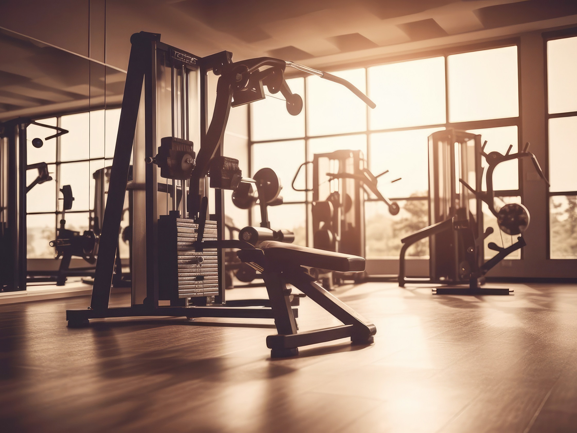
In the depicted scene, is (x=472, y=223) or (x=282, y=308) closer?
(x=282, y=308)

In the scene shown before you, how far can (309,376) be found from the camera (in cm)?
185

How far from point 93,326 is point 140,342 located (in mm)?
768

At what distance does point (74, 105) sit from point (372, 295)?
11.8 feet

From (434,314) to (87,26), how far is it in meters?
4.74

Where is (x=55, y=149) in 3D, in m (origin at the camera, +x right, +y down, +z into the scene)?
(-2.38, -0.68, 5.45)

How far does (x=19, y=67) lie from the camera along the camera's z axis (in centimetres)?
512

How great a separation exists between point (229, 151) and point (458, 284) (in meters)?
4.15

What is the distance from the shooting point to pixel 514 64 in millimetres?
7456

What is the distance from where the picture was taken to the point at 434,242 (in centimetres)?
659

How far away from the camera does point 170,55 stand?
3.43 metres

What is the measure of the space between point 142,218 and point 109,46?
328cm

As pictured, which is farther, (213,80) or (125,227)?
(213,80)

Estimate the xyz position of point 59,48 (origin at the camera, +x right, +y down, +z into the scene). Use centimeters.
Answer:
(-235, -173, 547)

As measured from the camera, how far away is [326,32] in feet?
23.2

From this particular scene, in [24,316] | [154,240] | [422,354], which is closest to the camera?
[422,354]

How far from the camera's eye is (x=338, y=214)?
701cm

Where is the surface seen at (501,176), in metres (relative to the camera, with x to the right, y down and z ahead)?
(3.02, -0.57, 7.53)

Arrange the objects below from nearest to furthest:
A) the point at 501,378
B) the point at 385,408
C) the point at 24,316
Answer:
the point at 385,408 → the point at 501,378 → the point at 24,316

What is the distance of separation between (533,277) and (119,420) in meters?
6.79

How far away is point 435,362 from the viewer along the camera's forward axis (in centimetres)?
204

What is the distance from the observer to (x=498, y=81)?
7.67m
